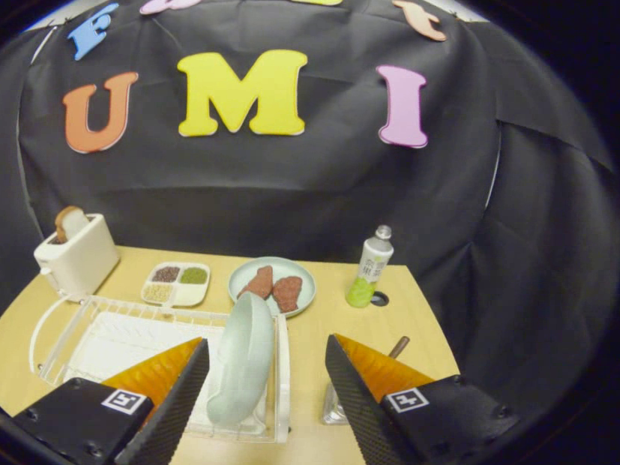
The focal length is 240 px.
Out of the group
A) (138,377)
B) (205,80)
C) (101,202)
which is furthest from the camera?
(101,202)

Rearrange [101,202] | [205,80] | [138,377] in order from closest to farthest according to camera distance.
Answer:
1. [138,377]
2. [205,80]
3. [101,202]

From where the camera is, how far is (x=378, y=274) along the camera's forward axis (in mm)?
484

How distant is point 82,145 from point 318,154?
30.11 inches

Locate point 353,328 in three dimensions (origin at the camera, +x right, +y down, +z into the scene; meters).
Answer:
(0.100, 0.231, 0.476)

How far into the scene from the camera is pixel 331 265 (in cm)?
68.4

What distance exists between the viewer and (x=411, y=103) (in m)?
0.580

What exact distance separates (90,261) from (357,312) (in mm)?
659

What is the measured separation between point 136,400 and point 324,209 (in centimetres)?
70.3

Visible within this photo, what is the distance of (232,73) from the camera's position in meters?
0.484

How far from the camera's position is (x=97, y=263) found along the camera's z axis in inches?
16.61

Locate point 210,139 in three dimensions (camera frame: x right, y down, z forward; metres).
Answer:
(-0.260, -0.298, 0.576)

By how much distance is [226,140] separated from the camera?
58.7cm

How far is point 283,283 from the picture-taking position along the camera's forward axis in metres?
0.552

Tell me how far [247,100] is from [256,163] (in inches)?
8.31

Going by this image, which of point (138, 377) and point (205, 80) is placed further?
point (205, 80)

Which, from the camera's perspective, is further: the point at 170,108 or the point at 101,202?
the point at 101,202

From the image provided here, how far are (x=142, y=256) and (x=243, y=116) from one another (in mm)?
555

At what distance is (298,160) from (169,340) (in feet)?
1.949

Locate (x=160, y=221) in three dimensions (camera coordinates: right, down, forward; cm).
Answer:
(-47.3, -4.7, 66.4)

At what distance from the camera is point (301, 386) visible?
1.095 feet

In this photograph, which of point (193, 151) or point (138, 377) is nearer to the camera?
point (138, 377)

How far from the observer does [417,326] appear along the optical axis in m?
0.488
